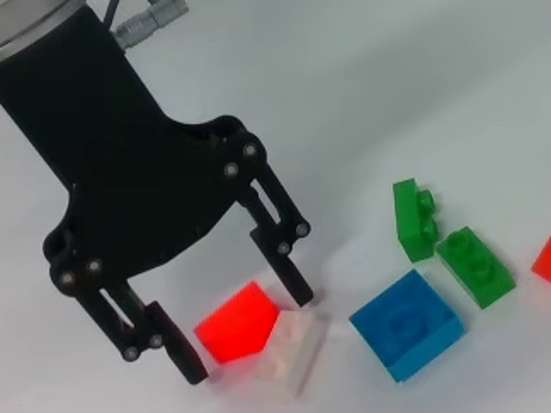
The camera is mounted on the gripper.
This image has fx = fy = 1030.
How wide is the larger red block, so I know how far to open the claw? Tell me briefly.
Around 33 mm across.
